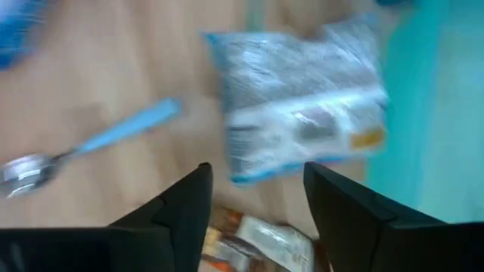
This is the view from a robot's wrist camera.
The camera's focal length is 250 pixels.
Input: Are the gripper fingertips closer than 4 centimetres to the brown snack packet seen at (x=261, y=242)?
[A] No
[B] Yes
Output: [A]
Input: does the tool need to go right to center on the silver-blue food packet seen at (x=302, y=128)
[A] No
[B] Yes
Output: [B]
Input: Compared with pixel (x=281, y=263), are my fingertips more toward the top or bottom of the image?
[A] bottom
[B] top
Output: [B]
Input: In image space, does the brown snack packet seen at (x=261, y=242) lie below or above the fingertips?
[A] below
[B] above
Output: [A]
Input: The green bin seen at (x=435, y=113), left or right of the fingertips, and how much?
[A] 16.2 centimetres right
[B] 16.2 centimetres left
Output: [A]
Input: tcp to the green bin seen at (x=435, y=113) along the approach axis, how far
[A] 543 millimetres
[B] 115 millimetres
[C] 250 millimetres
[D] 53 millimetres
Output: [B]
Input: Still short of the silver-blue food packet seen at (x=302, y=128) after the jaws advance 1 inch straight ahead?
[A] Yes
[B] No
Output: [A]
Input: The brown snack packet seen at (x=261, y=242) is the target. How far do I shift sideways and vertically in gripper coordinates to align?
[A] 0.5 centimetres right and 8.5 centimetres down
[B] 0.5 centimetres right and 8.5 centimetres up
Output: [A]
